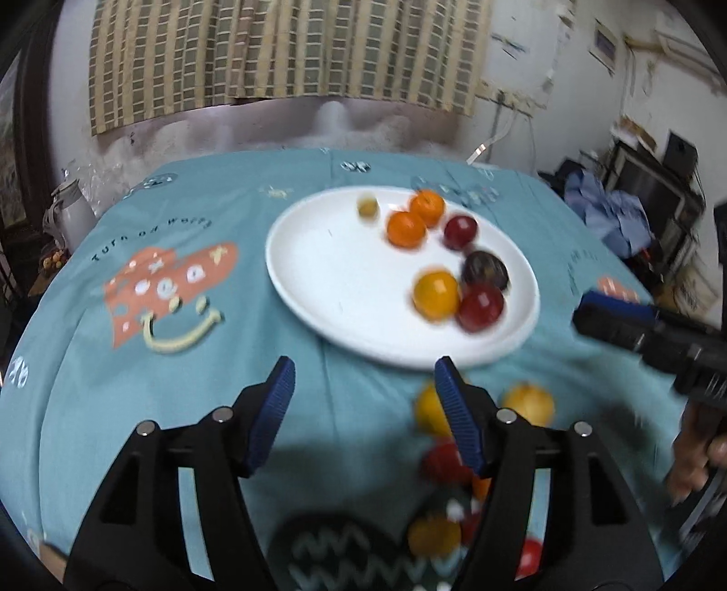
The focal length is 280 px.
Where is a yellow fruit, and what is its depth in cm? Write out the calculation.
Position in the image: (435, 293)
Endpoints: (432, 269), (439, 323)
Size in pixels = √((439 − 432)² + (323 − 269)²) = 54 px
Physical size ≈ 4.2 cm
Distance from the camera = focal length × physical size / size in pixels = 280 × 4.2 / 54 = 21.8 cm
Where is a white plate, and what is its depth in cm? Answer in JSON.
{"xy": [291, 255], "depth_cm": 24.7}
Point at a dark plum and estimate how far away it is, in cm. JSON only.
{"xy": [484, 268], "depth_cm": 23.1}
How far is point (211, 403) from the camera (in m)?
0.148
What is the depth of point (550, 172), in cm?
110.7
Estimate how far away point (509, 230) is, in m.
0.345
